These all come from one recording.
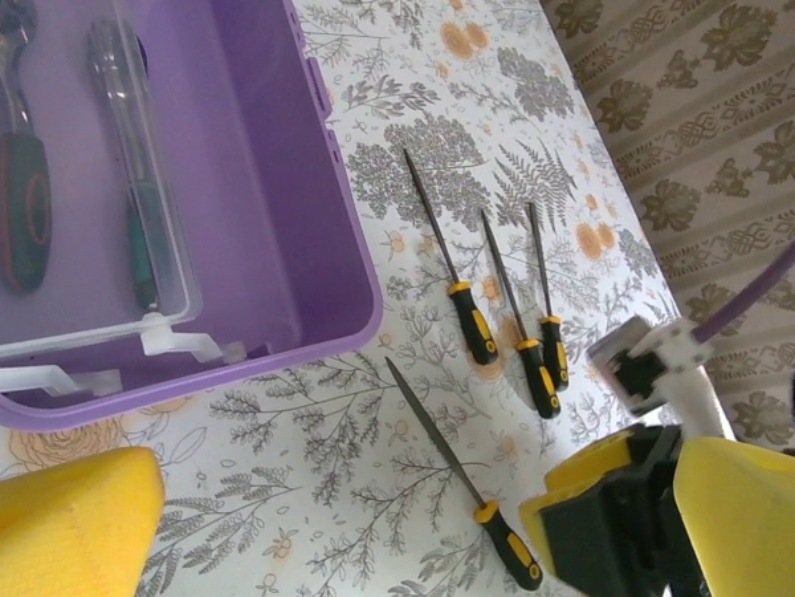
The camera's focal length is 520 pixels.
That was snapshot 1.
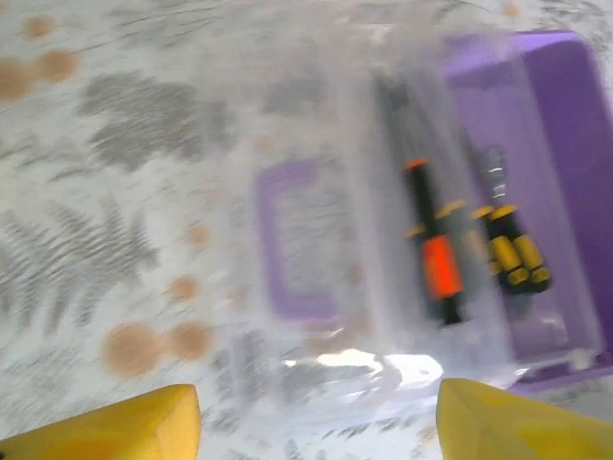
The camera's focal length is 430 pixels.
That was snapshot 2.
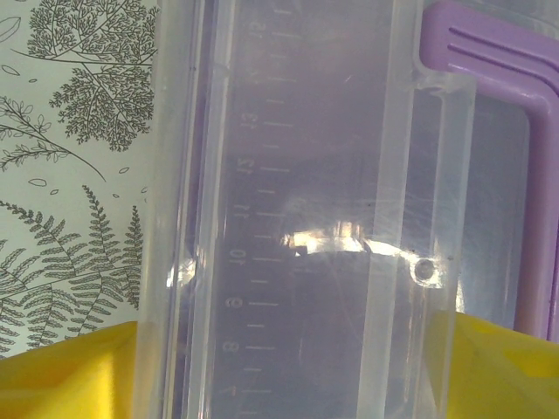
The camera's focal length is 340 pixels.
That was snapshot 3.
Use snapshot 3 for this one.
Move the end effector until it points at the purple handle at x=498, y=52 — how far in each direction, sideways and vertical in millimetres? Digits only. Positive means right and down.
(118, -69)
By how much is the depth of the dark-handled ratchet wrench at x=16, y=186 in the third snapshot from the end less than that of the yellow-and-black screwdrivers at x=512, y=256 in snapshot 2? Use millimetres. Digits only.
59
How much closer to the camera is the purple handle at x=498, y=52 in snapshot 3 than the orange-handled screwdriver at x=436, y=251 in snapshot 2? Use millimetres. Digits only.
61
